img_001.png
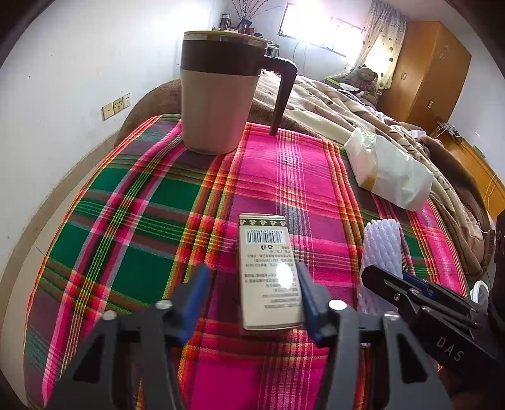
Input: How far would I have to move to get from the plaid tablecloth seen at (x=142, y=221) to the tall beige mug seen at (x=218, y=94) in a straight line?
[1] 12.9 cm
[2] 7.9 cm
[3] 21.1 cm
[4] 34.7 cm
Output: [1] 12.9 cm
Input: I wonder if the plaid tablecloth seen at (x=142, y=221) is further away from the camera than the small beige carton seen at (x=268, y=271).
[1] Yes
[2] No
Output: [1] Yes
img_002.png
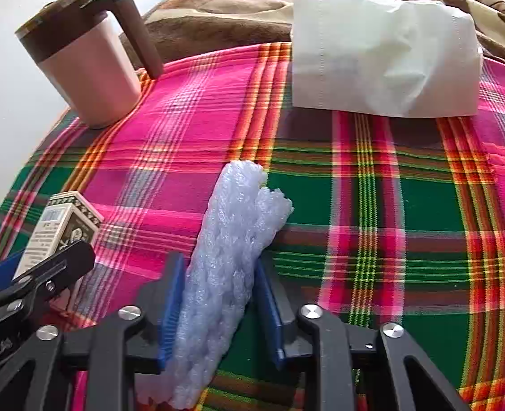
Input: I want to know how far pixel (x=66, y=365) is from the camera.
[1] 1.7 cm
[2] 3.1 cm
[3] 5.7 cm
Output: [3] 5.7 cm
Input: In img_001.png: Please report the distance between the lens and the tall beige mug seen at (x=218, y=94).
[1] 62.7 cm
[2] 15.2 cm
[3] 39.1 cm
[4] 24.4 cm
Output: [2] 15.2 cm
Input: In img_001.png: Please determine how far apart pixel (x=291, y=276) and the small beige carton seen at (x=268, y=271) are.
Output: 1.2 cm.
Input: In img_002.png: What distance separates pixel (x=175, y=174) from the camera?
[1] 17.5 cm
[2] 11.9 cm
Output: [1] 17.5 cm
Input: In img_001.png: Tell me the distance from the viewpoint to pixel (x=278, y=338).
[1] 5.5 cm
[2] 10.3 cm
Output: [2] 10.3 cm
